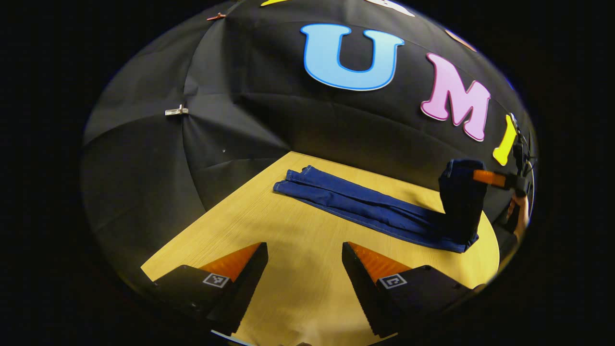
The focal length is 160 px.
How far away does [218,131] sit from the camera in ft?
1.740

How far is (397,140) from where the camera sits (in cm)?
46.3

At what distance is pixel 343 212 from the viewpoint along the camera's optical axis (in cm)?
38.1

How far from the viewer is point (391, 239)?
0.313 metres

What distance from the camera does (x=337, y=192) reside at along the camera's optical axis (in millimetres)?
444

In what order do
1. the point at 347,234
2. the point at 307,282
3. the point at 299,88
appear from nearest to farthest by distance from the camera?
1. the point at 307,282
2. the point at 347,234
3. the point at 299,88

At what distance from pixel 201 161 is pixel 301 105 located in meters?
0.475

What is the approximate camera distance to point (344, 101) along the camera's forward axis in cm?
43.0

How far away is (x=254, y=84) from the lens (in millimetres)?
461

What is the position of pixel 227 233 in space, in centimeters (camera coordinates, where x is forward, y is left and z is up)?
(27.6, 17.0, -14.0)

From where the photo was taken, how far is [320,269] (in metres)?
0.239

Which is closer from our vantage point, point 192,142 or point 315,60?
point 315,60

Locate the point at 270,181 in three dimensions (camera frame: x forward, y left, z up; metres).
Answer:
(0.478, 0.117, -0.021)

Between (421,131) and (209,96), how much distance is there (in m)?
0.794

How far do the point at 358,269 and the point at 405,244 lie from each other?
1.016 feet

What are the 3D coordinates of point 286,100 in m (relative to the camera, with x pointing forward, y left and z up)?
(0.489, 0.073, 0.306)

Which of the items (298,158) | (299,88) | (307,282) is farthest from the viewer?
(298,158)

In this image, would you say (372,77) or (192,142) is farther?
(192,142)

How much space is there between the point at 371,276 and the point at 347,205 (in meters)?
0.323

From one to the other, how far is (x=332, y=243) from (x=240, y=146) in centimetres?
55.7

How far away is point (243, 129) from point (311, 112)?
28.9 cm

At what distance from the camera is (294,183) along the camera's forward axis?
0.462 m

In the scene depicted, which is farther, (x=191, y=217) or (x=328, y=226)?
(x=191, y=217)
